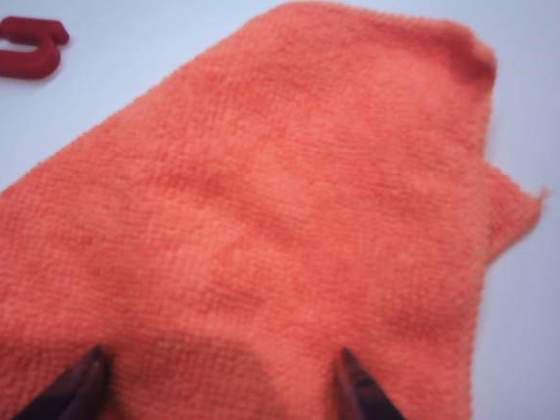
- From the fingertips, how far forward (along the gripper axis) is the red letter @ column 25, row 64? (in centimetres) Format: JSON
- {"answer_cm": 7.7}
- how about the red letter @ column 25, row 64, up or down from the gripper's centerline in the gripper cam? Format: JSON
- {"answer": "up"}
